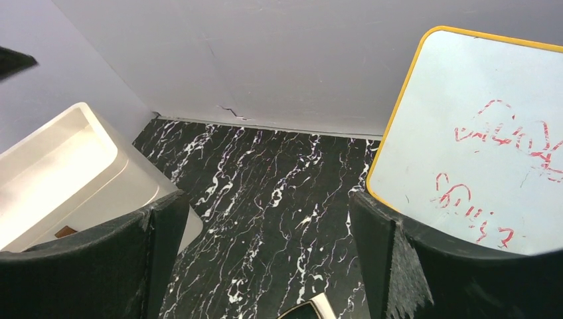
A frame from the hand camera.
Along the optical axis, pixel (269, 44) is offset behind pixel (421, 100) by 148 millimetres.
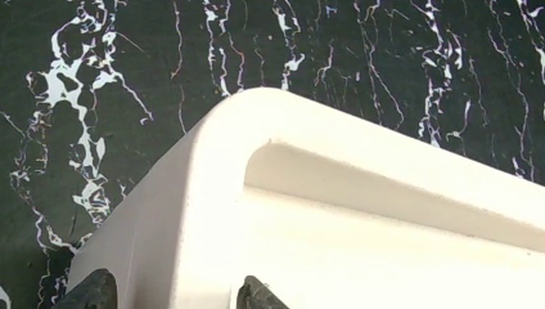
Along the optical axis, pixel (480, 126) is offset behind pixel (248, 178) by 403 millimetres.
